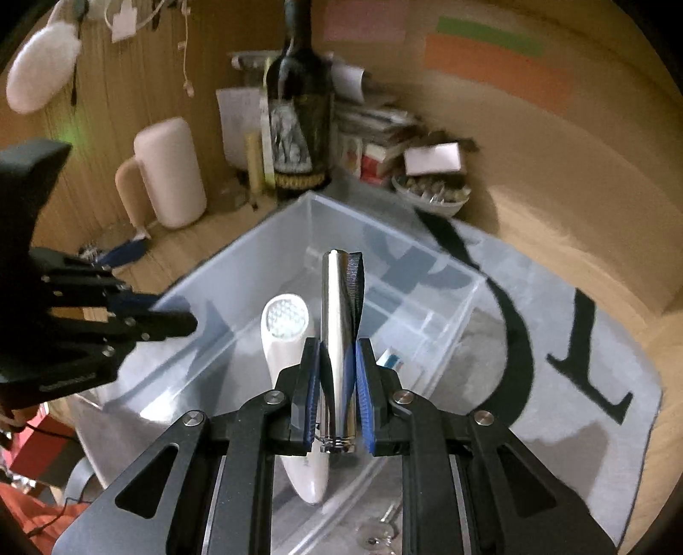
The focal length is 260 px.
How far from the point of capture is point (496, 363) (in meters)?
0.20

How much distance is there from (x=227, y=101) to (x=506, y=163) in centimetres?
42.2

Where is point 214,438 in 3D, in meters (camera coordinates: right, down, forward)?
(-0.036, 0.046, 0.062)

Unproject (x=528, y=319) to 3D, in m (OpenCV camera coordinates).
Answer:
(0.210, 0.040, 0.229)

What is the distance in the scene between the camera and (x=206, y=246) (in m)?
0.31

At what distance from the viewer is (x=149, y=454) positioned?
0.05 metres

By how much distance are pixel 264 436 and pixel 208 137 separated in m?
0.44

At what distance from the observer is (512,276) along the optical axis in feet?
0.88

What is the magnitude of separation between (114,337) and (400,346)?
0.21 metres

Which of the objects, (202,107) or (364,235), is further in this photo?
(202,107)

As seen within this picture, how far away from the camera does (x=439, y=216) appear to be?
0.31 m

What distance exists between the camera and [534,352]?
20.4 centimetres

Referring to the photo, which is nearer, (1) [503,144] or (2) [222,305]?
(2) [222,305]

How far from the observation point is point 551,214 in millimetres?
271

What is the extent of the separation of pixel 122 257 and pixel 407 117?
42.0 centimetres

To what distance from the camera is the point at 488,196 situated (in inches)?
13.03

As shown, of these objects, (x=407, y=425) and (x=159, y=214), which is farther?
(x=159, y=214)
